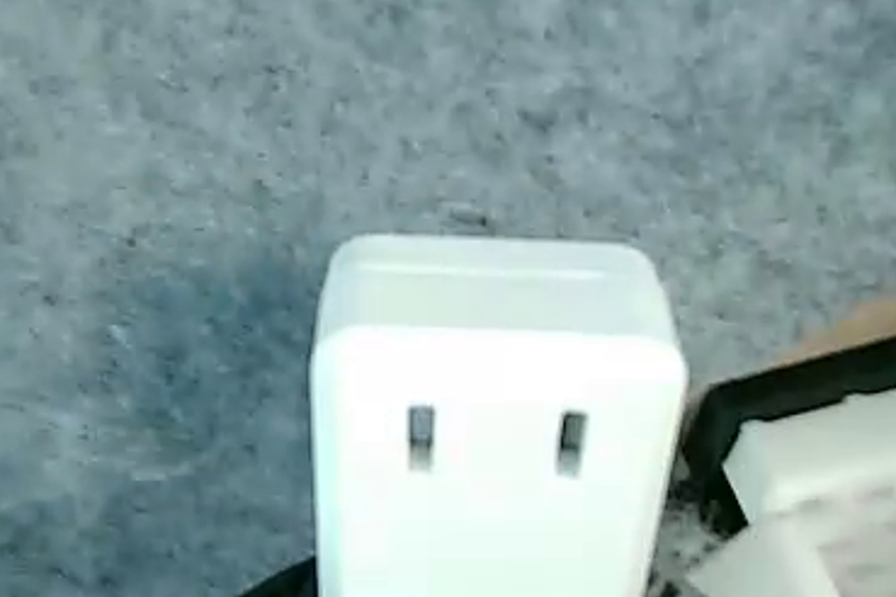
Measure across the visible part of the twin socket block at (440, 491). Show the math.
Real size: about 3.4 cm
Endpoints: (314, 486), (663, 501)
Apparent size = sqrt((663 - 314)^2 + (501 - 486)^2) = 349 px
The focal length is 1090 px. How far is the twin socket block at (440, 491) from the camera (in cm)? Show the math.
Depth = focal length * real size / apparent size = 1090 * 3.4 / 349 = 10.6 cm
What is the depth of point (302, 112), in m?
0.15
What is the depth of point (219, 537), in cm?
17.1
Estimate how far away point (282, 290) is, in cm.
15.7
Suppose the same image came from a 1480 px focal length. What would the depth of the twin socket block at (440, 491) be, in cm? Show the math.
Depth = focal length * real size / apparent size = 1480 * 3.4 / 349 = 14.4 cm
